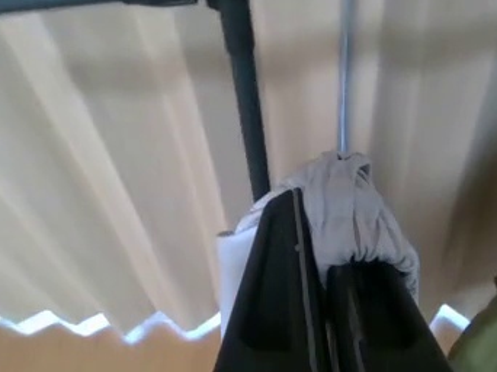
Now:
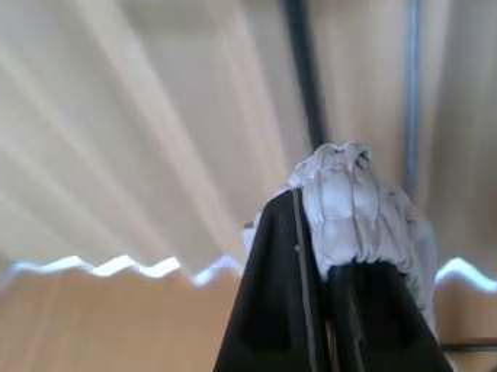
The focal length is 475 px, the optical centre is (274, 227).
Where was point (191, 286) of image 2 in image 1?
[121, 345]
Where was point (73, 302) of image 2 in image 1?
out of view
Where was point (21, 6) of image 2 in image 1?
out of view
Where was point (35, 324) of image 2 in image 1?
out of view
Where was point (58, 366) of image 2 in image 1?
out of view
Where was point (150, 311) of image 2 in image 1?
[76, 371]
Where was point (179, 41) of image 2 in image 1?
[123, 100]
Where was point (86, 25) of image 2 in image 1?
[28, 81]
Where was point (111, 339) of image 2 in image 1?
out of view
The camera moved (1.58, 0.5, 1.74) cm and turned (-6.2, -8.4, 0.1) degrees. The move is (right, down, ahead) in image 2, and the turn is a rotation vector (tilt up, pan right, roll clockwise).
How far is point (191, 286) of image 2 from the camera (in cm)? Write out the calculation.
In image 1: (121, 345)
Lens distortion: small
With the camera's turn undone = (121, 345) rotated by (6.2, 8.4, -0.1) degrees = (197, 289)
Disparity in x = 197 - 191 = 6 px, too small to triangulate
Estimated depth ≈ 144.8 cm
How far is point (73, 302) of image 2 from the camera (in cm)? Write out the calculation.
In image 1: out of view, so can't triangulate
Estimated depth ≈ 152.1 cm
